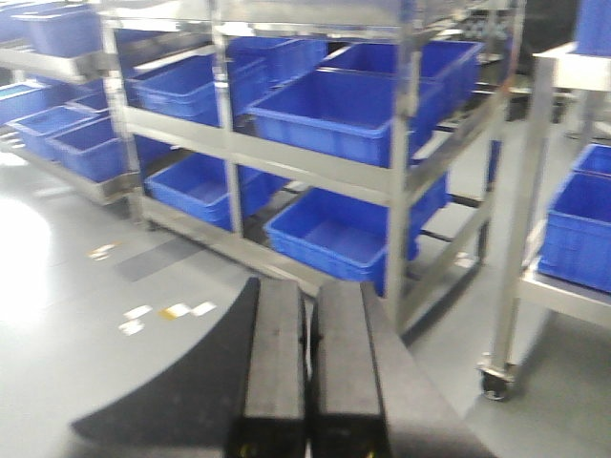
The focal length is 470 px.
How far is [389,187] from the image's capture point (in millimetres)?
1203

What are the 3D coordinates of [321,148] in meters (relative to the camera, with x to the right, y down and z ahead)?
(0.073, -0.162, 1.308)

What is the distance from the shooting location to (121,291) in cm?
172.9

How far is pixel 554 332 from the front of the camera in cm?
150.0

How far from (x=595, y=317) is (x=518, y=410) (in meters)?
0.368

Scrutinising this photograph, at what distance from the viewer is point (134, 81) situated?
184.2 centimetres

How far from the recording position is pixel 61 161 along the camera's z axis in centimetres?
224.9

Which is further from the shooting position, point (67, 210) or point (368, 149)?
point (67, 210)

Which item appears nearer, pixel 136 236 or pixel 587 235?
pixel 587 235

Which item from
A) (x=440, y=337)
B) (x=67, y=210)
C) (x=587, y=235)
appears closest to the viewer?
(x=587, y=235)

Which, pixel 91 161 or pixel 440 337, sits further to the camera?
pixel 91 161

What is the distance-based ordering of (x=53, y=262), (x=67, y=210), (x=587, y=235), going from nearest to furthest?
(x=587, y=235) → (x=53, y=262) → (x=67, y=210)

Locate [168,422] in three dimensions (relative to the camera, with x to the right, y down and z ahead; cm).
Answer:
(-1.7, 2.9, 6.3)

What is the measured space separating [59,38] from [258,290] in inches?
88.04

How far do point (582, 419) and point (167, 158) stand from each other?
1822 mm

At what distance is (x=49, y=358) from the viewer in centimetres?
141.5

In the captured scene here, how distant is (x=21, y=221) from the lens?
2282 millimetres

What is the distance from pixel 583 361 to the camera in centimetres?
138.5

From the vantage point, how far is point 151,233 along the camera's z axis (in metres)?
2.152

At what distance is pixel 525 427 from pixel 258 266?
0.916 meters

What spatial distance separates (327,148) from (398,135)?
227 mm

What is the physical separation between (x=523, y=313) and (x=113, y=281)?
1464mm

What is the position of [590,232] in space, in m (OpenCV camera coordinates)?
(0.644, 0.056, 1.040)
